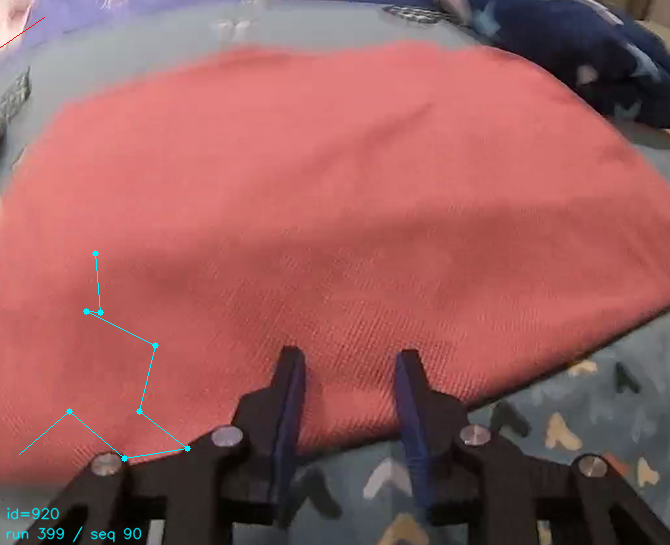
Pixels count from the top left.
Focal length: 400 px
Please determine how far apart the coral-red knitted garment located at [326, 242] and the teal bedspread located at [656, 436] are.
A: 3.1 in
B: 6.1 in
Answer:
B
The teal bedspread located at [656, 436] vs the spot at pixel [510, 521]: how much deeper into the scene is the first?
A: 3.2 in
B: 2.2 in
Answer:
B
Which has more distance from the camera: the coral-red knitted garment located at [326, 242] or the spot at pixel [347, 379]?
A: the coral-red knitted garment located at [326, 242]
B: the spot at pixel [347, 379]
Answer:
A
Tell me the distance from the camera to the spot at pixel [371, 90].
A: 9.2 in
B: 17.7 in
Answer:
A
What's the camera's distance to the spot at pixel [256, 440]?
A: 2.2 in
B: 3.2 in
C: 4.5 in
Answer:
B
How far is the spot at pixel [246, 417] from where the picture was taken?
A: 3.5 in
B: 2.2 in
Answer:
A
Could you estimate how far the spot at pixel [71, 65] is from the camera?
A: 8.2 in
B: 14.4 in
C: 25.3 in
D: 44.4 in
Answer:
B
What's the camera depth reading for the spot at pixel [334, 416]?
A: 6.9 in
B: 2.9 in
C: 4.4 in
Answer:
C
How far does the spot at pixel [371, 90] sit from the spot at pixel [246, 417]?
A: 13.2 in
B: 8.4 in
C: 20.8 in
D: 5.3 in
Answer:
B
